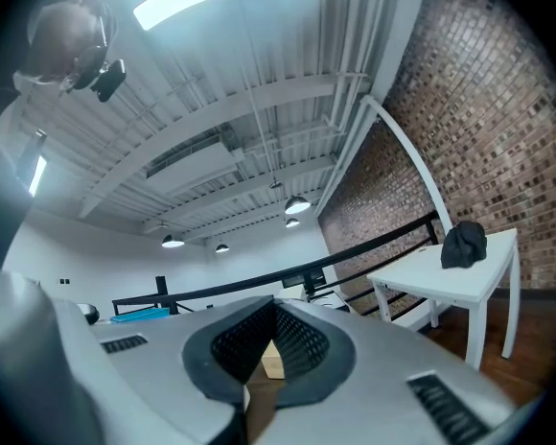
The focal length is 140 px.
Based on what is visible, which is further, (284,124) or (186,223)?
(186,223)

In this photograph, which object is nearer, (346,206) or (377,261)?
(377,261)

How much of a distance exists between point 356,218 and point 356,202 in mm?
402

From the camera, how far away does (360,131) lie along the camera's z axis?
189.3cm

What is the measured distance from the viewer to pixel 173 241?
2718 mm

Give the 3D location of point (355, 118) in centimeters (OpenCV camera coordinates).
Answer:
(123.2, -164.6, 184.4)

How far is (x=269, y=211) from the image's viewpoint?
4.87 metres

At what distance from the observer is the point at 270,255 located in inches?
207.62

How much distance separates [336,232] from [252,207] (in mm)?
2937

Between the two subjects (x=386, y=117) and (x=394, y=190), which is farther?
(x=394, y=190)

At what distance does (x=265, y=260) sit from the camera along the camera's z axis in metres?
5.23

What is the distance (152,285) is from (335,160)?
225.72 inches

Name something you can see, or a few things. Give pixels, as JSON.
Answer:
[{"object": "tan box", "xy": [273, 360]}]

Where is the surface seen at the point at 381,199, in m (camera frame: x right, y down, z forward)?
(1.732, -0.378, 2.125)

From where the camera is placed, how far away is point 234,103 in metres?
1.35

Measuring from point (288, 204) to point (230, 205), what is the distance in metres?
2.17

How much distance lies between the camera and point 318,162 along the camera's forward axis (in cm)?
311.7

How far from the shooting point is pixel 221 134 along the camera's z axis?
179.2cm
